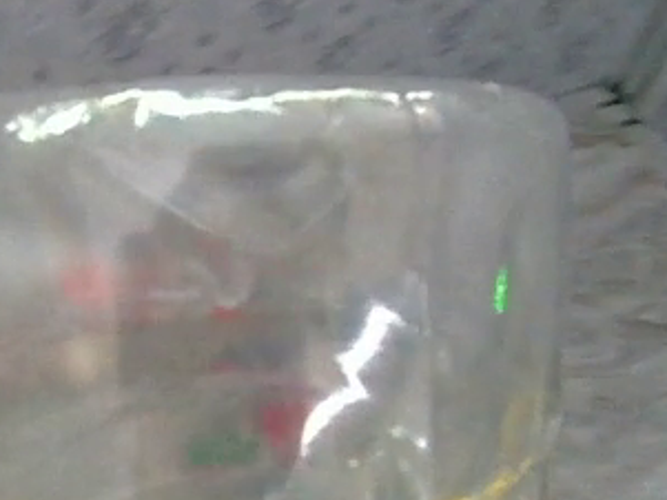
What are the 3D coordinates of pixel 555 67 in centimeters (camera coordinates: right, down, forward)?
(20.6, -17.3, 85.3)

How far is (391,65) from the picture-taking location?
2.348ft

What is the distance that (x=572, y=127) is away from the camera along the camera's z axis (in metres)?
0.846

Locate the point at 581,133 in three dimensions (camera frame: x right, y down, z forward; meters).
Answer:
(0.227, -0.108, 0.840)

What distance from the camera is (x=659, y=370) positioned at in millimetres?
665

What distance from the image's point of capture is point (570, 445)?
0.606m

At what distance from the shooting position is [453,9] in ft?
2.324

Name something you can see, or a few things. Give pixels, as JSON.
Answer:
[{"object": "clear bottle", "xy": [218, 368]}]

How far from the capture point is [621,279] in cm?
71.8

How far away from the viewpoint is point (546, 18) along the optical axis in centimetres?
79.0

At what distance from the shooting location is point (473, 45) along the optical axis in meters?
0.757

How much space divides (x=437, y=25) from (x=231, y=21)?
0.648 ft
